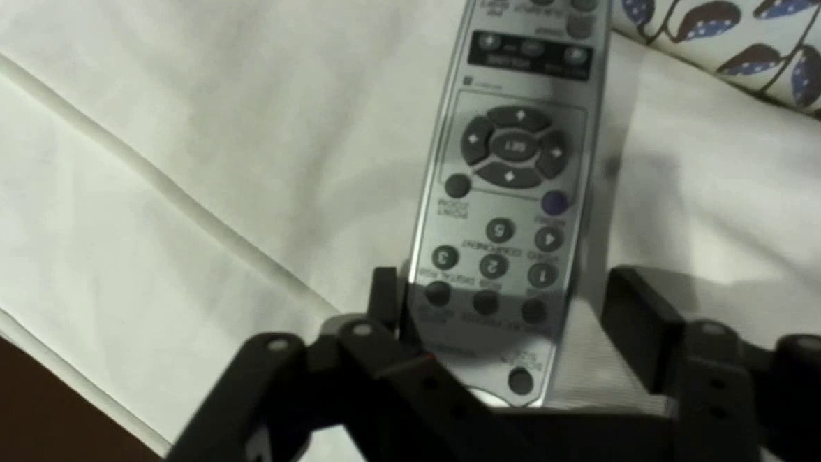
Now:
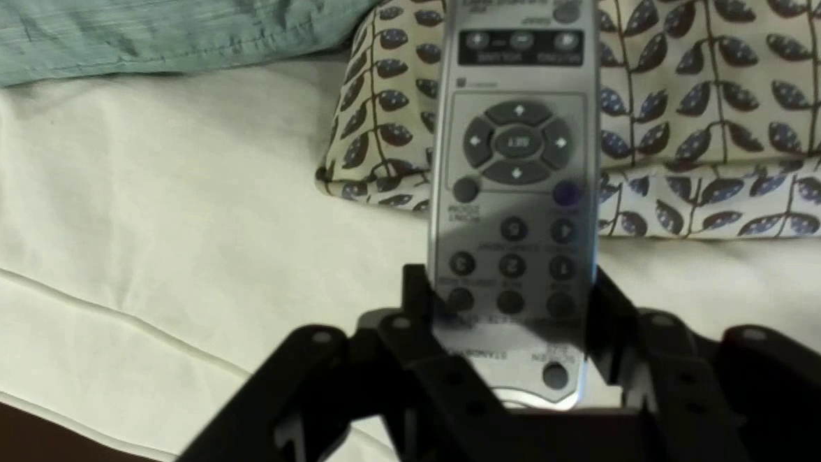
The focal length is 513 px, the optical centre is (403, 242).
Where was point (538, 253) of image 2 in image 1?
moved
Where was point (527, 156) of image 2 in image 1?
moved
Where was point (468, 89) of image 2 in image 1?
moved
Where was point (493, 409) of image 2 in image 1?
on the gripper
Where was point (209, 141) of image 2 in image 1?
out of view
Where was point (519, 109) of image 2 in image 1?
moved
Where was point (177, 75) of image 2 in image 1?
out of view
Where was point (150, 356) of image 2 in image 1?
[4, 120]
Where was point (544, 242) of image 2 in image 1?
moved
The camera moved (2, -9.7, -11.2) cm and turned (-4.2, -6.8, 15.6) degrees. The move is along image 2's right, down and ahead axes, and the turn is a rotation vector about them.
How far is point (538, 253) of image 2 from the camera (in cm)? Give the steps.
Same point in image 1: it moved, so can't triangulate
Depth ≈ 14.9 cm
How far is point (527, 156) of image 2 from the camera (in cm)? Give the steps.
Same point in image 1: it moved, so can't triangulate
Depth ≈ 15.0 cm
